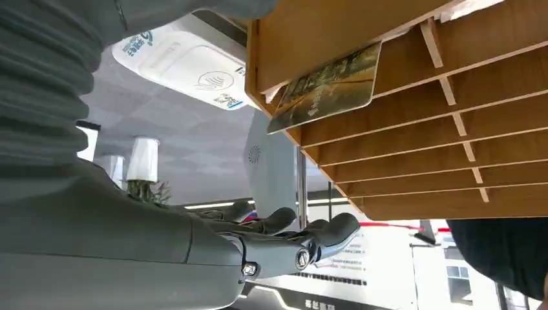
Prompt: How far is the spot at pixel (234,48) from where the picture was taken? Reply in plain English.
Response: It's 8.4 inches away.

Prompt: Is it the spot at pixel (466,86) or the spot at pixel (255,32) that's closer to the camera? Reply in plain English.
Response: It looks like the spot at pixel (466,86) is nearer.

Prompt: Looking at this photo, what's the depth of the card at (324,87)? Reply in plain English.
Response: Somewhere near 5.3 inches.

